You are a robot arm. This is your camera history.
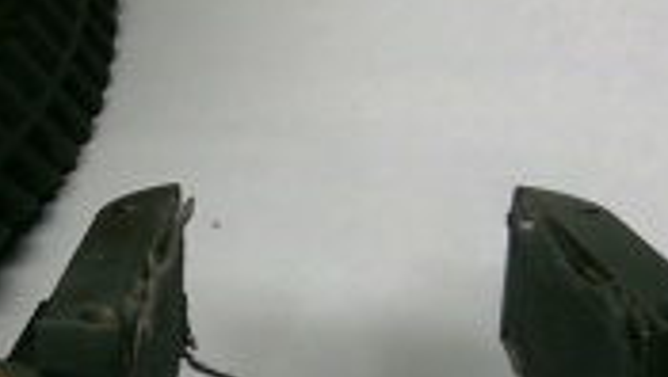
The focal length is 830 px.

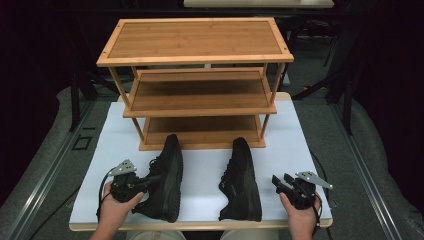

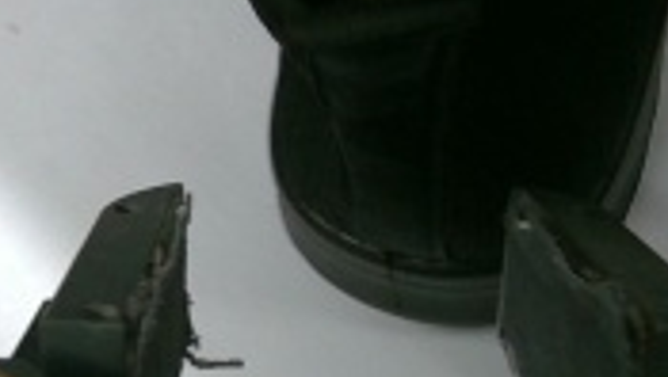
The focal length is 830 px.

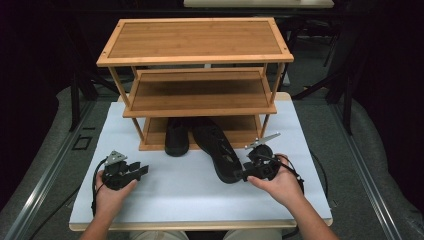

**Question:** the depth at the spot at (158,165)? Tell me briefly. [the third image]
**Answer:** 227 millimeters.

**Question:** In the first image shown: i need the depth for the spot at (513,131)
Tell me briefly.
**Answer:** 160 millimeters or so.

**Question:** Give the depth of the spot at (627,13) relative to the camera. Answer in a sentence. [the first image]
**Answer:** I'd estimate 174 millimeters.

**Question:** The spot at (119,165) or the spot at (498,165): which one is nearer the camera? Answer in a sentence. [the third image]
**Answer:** The spot at (498,165) sits closer.

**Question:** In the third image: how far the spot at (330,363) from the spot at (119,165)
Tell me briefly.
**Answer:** Just about 80 millimeters.

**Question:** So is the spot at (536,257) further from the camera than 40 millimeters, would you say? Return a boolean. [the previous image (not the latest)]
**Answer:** true

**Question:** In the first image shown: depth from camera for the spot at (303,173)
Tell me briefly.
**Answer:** Depth: 163 millimeters.

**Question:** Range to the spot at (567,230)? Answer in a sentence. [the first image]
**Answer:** Its depth is about 88 millimeters.

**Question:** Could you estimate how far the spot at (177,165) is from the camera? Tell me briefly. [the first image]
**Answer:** Around 170 millimeters.

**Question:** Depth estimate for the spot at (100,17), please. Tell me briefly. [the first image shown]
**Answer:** Somewhere near 194 millimeters.

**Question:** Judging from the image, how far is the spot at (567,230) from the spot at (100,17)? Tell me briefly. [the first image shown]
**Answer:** Best guess: 140 millimeters.

